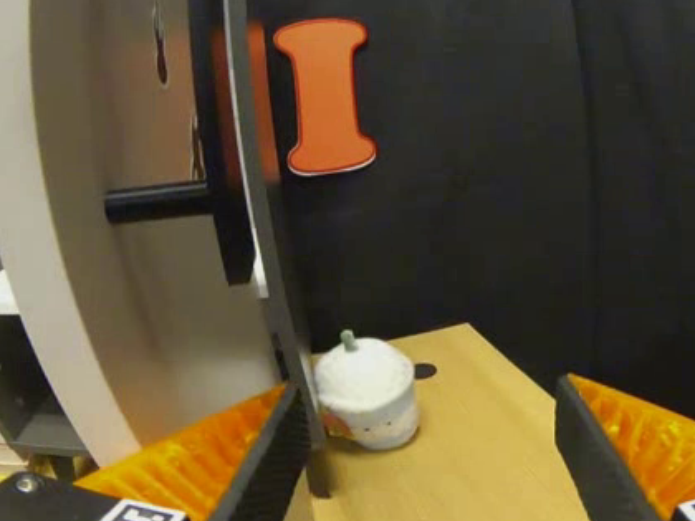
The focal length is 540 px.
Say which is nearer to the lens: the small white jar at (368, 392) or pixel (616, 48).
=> The nearer one is the small white jar at (368, 392).
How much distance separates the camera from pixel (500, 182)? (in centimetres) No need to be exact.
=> Estimated at 108 cm.
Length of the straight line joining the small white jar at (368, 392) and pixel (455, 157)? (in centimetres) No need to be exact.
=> It's about 61 cm.
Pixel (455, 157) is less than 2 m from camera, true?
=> Yes
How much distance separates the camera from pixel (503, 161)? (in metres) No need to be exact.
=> Roughly 1.06 m from the viewpoint.
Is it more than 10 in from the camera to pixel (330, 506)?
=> Yes
